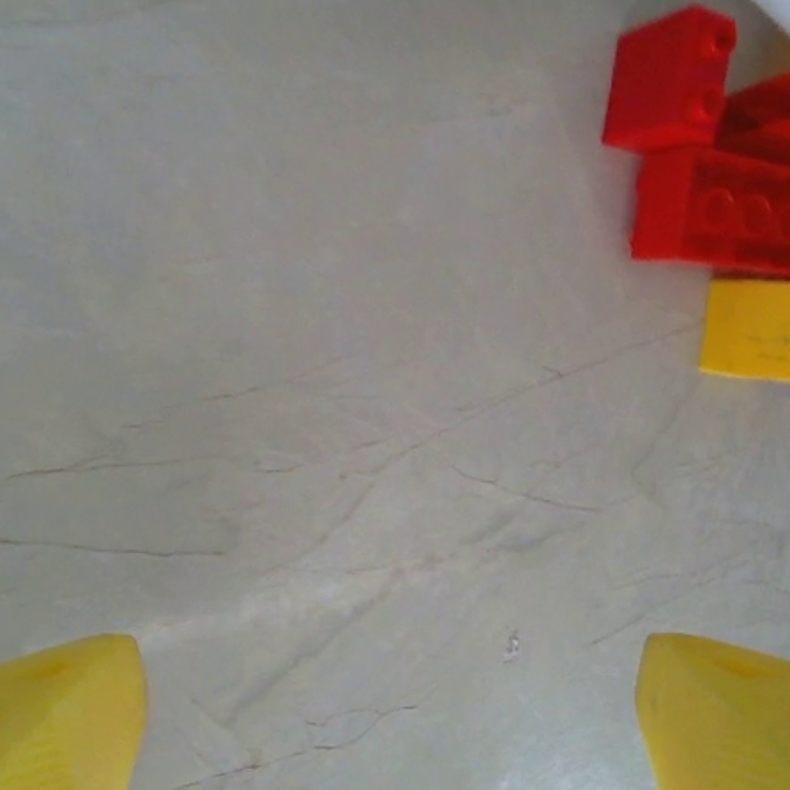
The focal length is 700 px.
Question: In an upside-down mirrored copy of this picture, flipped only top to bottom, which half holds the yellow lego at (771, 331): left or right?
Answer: right

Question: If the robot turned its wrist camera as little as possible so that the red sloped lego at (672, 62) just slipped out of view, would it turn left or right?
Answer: left

